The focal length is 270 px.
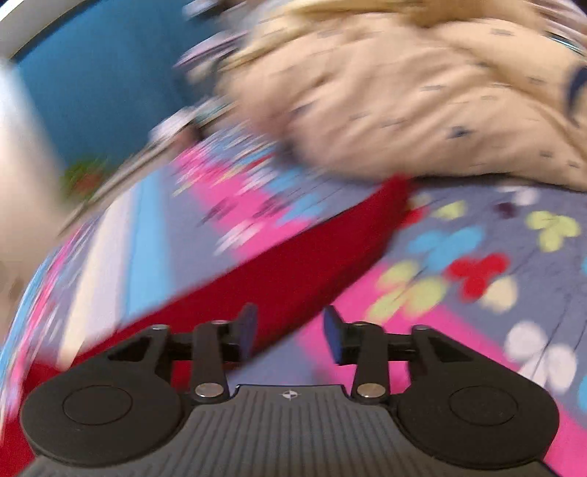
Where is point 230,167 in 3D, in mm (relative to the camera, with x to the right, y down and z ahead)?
(-167, -220, 739)

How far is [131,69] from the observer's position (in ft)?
5.506

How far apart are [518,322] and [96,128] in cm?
267.1

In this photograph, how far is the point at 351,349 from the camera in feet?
0.283

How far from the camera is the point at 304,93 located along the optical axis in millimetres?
379

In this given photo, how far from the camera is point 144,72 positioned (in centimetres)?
174.6

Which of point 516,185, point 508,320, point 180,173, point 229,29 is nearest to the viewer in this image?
point 508,320

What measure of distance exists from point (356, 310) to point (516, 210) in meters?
0.223

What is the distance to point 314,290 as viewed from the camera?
0.842ft

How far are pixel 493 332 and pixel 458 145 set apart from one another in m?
0.228

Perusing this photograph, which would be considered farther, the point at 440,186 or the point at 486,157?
the point at 440,186

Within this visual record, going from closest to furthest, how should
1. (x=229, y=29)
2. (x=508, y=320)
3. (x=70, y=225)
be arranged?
1. (x=508, y=320)
2. (x=70, y=225)
3. (x=229, y=29)

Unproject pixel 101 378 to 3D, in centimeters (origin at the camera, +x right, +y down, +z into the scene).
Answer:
(-4.8, 3.4, 5.2)

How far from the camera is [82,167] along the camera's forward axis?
1.535 meters

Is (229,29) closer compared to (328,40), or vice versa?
(328,40)

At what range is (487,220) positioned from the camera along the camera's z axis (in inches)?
9.71

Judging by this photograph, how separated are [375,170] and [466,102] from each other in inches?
6.56

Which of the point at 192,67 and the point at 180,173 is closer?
the point at 180,173

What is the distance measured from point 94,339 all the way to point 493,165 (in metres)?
0.650

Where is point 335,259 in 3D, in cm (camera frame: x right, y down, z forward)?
(4.7, 1.4, 28.1)

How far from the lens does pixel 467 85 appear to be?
24.7cm

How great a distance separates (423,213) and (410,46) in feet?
0.743

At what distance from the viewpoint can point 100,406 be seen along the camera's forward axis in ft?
0.140
